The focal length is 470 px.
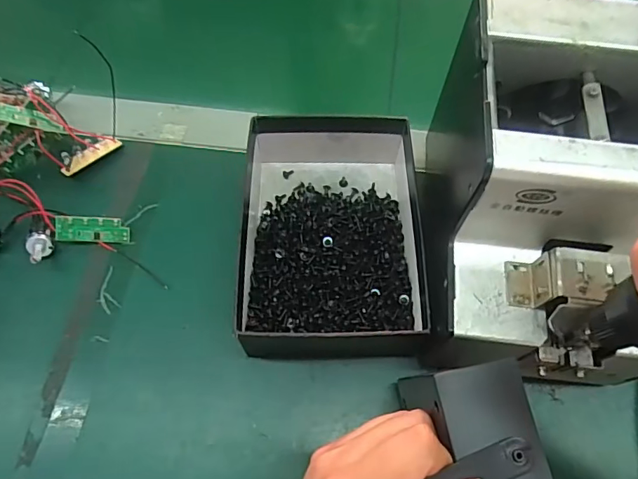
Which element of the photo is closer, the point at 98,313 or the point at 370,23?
the point at 98,313

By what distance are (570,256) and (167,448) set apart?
0.825ft

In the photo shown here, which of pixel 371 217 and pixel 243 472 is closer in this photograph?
pixel 243 472

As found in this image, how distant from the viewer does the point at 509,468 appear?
7.82 inches

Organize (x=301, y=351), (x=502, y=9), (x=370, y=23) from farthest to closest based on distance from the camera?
(x=370, y=23), (x=301, y=351), (x=502, y=9)

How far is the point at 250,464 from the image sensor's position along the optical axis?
28.2 centimetres

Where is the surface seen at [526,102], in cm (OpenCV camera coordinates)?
(12.6, -8.3, 28.5)

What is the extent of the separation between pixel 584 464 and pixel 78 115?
437 millimetres

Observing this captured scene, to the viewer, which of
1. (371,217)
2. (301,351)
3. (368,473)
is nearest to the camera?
(368,473)

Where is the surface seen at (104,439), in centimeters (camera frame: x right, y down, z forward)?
(-12.9, 12.0, 29.0)

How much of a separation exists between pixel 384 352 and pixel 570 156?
167mm

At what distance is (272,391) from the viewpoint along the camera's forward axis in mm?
298

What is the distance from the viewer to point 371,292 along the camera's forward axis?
1.026ft

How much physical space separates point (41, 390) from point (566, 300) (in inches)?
12.08

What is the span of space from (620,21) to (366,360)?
9.52 inches

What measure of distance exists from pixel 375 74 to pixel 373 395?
528mm

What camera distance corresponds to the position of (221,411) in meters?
0.294

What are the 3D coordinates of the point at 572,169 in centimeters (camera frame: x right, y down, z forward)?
(11.1, -3.1, 20.4)

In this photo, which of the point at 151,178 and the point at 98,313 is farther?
the point at 151,178

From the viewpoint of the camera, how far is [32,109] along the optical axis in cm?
35.3

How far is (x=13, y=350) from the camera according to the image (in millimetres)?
308

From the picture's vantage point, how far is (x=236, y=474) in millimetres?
280

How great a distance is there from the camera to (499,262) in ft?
0.837
